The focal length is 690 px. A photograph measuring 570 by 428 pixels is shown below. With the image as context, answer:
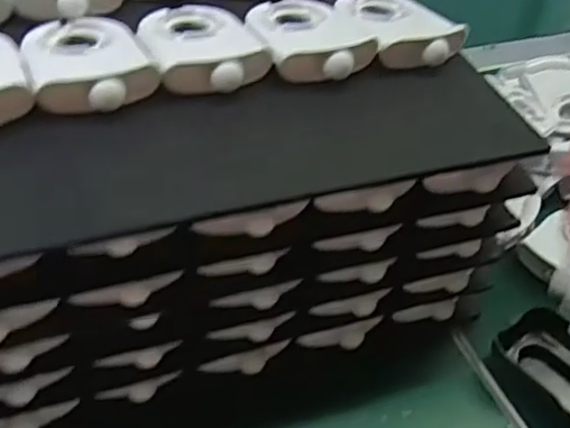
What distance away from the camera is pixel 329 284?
380mm

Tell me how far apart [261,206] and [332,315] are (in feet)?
0.303

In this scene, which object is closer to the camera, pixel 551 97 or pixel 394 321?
pixel 394 321

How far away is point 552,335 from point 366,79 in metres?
0.193

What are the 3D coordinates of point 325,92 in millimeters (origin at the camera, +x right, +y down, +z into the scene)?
(22, -65, 371)

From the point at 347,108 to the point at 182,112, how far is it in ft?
0.283

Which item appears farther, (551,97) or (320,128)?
(551,97)

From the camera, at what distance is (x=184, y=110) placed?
13.81 inches

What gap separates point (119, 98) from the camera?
33.5 cm

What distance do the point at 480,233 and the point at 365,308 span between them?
78 millimetres

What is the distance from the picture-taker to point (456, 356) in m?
0.419

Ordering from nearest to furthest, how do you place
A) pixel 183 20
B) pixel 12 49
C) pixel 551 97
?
pixel 12 49 < pixel 183 20 < pixel 551 97

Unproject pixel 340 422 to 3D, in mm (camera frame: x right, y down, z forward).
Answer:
(31, 118, 390)

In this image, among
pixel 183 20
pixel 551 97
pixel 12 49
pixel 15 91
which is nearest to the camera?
pixel 15 91

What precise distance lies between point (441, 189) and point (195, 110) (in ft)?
0.430

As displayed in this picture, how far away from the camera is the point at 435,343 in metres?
0.424

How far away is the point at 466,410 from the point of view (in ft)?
1.277

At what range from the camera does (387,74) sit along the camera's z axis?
387 millimetres

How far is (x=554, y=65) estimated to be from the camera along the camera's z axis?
622mm

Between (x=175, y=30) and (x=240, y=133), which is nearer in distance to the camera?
(x=240, y=133)

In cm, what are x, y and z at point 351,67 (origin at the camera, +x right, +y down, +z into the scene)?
(3.5, -7.7, 36.5)

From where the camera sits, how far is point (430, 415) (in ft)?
1.267
